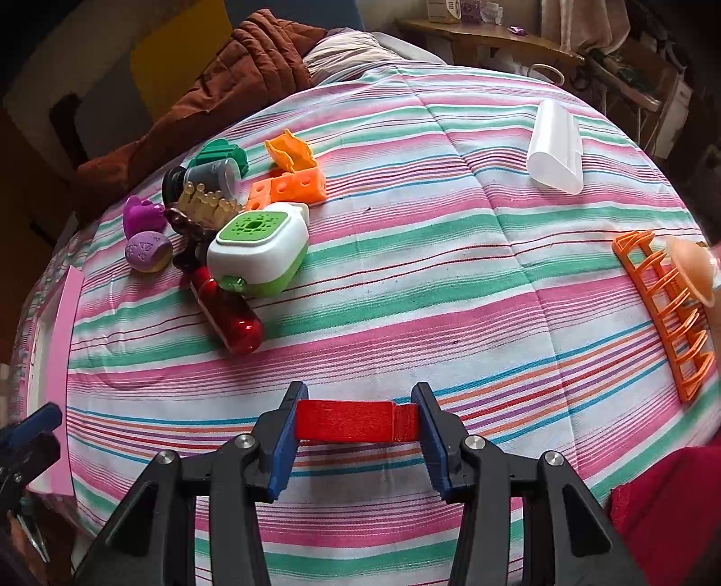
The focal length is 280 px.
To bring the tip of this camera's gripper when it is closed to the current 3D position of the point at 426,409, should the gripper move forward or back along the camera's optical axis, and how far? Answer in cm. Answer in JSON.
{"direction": "back", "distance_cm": 3.2}

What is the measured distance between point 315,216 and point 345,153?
0.083 metres

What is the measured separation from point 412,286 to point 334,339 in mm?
52

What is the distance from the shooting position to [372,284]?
15.9cm

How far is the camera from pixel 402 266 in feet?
0.526

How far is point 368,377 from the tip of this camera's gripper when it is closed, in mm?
9

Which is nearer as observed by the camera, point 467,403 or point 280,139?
point 467,403

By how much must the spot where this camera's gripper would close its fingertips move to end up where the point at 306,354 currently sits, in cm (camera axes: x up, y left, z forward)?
(1.5, 3.0, 1.8)

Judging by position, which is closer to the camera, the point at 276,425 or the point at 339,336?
the point at 276,425

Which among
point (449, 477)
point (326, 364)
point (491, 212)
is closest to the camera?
point (449, 477)

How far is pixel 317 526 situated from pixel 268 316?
122 millimetres

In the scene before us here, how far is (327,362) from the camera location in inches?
5.63

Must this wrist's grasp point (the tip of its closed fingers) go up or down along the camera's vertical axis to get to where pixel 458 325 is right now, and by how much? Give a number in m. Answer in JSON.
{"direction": "up", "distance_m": 0.031}

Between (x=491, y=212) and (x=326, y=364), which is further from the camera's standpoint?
(x=491, y=212)

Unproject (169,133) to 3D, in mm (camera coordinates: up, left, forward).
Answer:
(271, 283, 274)

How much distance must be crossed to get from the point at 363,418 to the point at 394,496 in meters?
0.050

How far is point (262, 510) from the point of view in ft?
0.366

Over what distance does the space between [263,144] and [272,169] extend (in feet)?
0.209

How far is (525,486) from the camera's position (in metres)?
0.061

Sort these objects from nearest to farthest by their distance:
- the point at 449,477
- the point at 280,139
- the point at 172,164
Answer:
the point at 449,477 < the point at 280,139 < the point at 172,164

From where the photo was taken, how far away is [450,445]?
76mm

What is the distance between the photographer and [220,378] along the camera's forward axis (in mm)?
150

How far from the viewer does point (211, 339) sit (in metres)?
0.163

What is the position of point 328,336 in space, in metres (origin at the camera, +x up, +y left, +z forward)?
(-0.012, 0.016, 0.150)

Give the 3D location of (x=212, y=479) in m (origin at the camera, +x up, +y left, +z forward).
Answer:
(-0.044, 0.039, 0.057)

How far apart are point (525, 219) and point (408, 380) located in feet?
0.448

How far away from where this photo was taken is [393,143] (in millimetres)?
217
